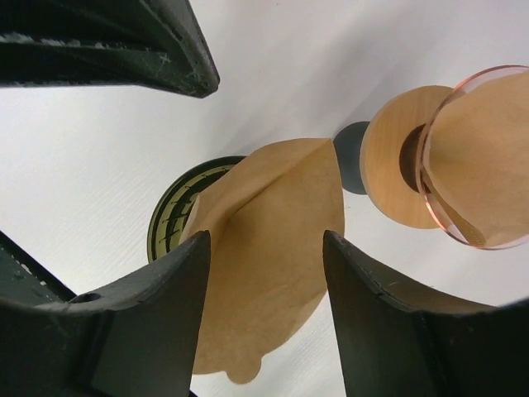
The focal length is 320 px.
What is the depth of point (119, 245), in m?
0.384
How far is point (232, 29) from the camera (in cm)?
37.0
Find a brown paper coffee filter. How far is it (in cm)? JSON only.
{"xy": [476, 165], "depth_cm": 25.2}
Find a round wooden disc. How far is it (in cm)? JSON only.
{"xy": [410, 109], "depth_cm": 26.6}
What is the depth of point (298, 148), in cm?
15.9
